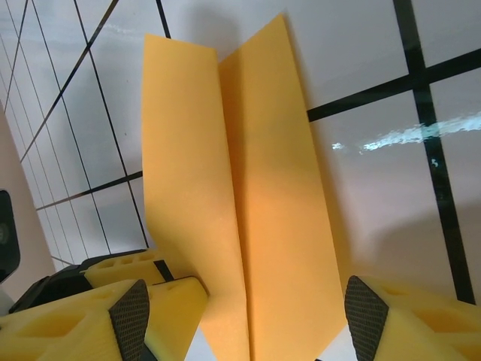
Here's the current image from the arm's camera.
The forward distance from the fingertips along the gripper's axis to the paper @ 240,188 is 5.0 centimetres.
The end effector points straight at the paper @ 240,188 after shifting 0.2 centimetres to the left and 1.1 centimetres up.
